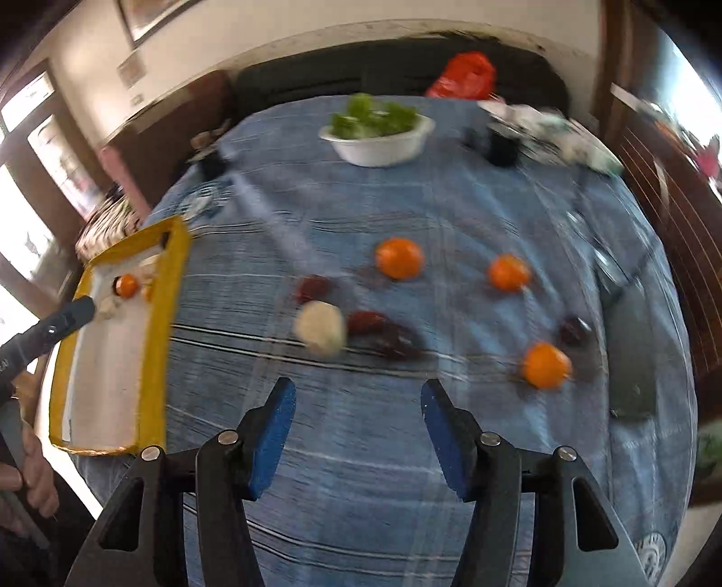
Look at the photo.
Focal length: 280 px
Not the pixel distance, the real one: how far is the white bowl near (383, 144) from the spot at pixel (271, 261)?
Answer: about 197 mm
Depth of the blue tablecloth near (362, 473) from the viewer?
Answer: about 171 mm
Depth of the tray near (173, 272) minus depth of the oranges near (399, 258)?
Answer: about 54 mm
